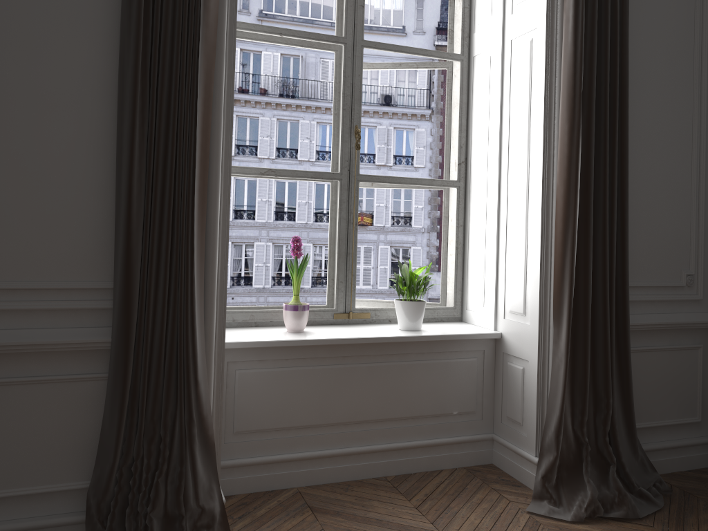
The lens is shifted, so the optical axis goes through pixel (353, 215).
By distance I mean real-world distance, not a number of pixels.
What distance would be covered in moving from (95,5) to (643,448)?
3.21 meters

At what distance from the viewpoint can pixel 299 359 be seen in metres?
2.87

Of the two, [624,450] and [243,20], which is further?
[243,20]

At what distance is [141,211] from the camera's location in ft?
7.23

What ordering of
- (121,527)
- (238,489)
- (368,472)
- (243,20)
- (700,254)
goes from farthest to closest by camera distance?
(243,20) > (700,254) > (368,472) > (238,489) > (121,527)

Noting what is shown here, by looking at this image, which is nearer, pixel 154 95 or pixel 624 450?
pixel 154 95

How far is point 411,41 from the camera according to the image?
6444 millimetres

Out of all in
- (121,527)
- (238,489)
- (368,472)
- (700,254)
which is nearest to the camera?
(121,527)

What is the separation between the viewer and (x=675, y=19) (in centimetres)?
324

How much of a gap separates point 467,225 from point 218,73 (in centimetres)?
177

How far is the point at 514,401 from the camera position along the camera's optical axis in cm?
306

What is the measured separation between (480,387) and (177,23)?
90.1 inches

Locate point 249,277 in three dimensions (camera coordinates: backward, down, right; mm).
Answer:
(-6004, 606, -1022)

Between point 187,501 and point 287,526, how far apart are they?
0.48 m

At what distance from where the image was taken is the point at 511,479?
9.86 ft

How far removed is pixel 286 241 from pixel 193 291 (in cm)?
384

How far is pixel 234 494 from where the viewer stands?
108 inches

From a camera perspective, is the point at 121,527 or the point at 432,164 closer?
the point at 121,527

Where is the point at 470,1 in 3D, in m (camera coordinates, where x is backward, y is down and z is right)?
(-3.58, -1.26, 0.68)

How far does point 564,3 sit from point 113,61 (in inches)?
79.2

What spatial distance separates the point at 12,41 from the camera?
2150mm

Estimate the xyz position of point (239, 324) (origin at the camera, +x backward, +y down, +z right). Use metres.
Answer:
(-3.09, 0.55, -0.58)

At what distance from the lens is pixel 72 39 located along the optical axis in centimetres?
222
